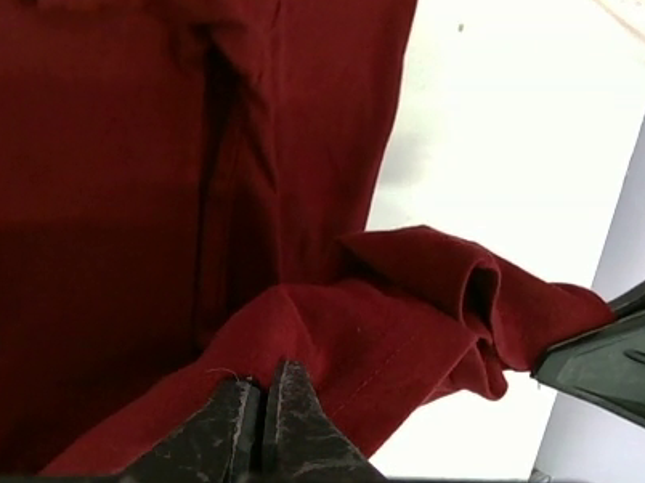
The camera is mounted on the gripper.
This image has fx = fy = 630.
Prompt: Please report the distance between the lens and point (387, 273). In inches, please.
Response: 8.4 inches

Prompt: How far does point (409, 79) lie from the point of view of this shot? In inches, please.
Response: 14.1 inches

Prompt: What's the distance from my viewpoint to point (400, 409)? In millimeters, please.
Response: 167 millimeters

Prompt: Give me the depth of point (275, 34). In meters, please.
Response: 0.255 meters

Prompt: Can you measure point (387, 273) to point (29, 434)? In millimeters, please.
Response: 143 millimeters

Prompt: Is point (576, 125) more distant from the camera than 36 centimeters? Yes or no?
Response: yes

